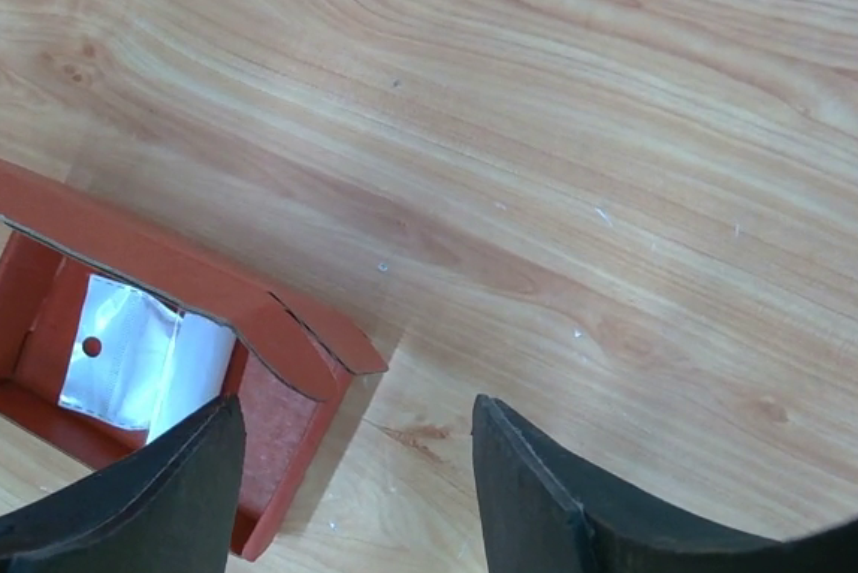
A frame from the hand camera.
Ignoring sideways offset, the box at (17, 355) is ahead of the fingertips along the gripper's axis by 70 millimetres.
I need to move sideways to line up with the box, and the move is 126 millimetres to the left.
